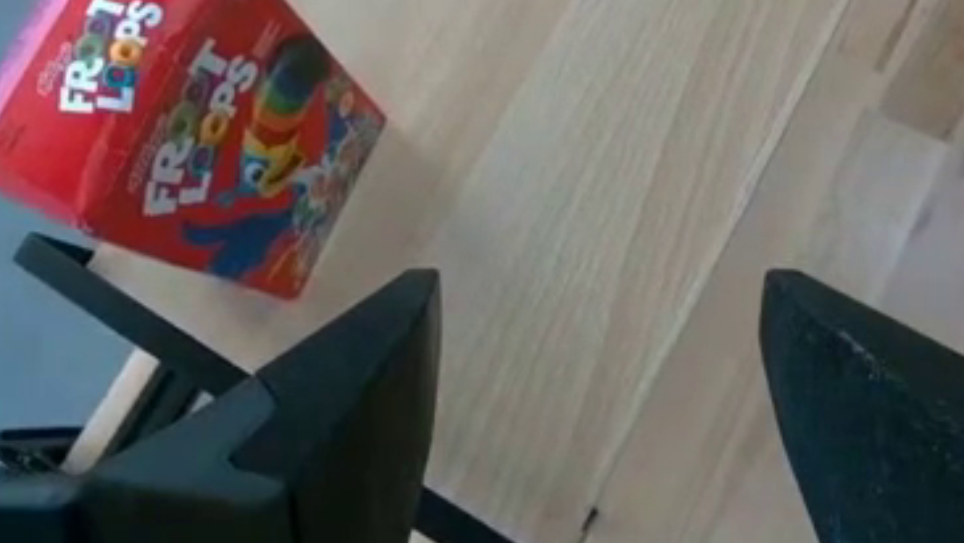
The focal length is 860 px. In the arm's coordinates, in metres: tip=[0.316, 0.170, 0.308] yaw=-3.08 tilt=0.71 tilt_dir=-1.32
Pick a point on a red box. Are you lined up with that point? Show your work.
Red box: pixel (175, 143)
Spot straight below the gripper: (666, 431)
Offset right in the picture ≈ -0.106 m
Offset up in the picture ≈ 0.053 m
Picture right, in the arm's axes = (cos(yaw), sin(yaw)) = (cos(-3.08), sin(-3.08)) = (-0.998, -0.062)
Picture up, in the arm's axes = (-sin(yaw), cos(yaw)) = (0.062, -0.998)
Move = offset right · picture right + offset up · picture up = -0.106 · (-0.998, -0.062) + 0.053 · (0.062, -0.998) = (0.109, -0.046) m
New position = tip + move = (0.316, 0.170) + (0.109, -0.046) = (0.425, 0.124) m
Distance to move = √(0.109² + (-0.046)²) = 0.118 m
Lined up (within 0.02 m)? 0.118 ≥ 0.02, so no
